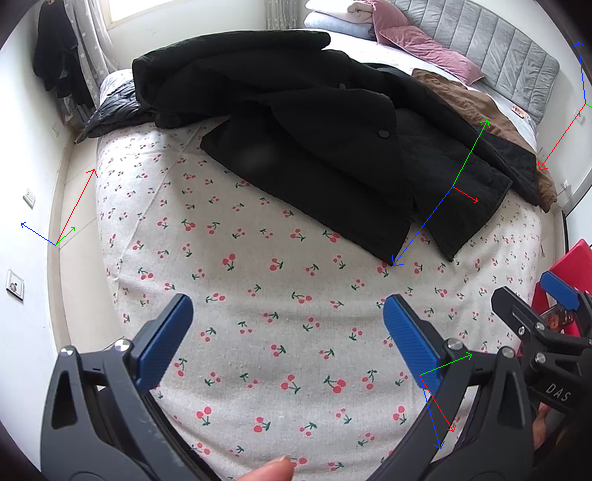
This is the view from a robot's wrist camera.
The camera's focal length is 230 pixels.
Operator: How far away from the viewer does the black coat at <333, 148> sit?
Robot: 25.6 cm
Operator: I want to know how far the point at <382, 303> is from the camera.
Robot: 19.5 cm
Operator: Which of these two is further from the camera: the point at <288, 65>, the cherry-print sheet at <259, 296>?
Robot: the point at <288, 65>
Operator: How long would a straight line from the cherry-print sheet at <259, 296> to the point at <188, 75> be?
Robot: 27.9 cm
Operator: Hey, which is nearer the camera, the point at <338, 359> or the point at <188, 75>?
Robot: the point at <338, 359>
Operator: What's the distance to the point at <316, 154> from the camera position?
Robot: 26.5 cm
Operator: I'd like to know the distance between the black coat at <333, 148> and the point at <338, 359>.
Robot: 22.6 cm
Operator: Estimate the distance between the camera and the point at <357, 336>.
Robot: 17.8 cm
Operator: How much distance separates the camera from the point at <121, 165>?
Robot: 29.2 cm
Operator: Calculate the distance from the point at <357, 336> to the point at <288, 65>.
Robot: 31.7 cm
